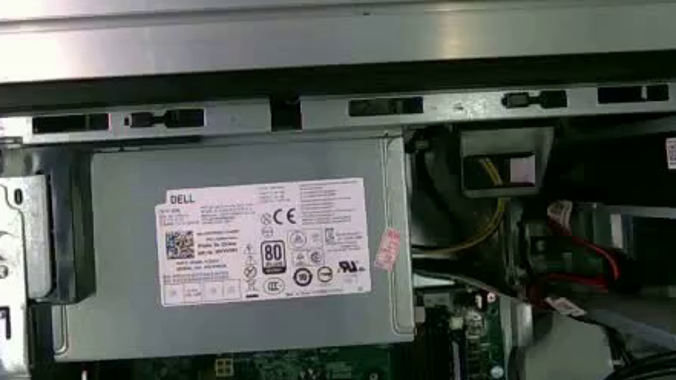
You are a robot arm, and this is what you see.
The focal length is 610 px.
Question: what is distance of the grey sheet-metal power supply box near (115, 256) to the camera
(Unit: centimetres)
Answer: It's 22.3 centimetres away.

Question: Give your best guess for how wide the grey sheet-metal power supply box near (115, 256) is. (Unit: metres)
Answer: It measures about 0.076 metres.

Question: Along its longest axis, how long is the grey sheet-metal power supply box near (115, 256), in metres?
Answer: close to 0.116 metres

